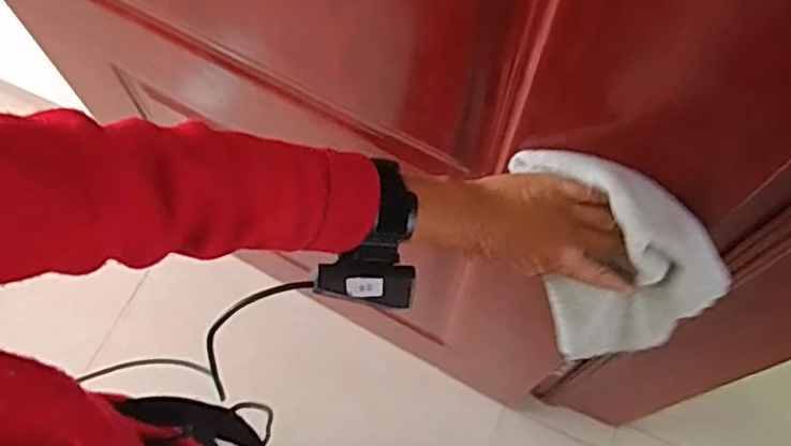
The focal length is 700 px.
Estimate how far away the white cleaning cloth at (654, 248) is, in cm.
50.4
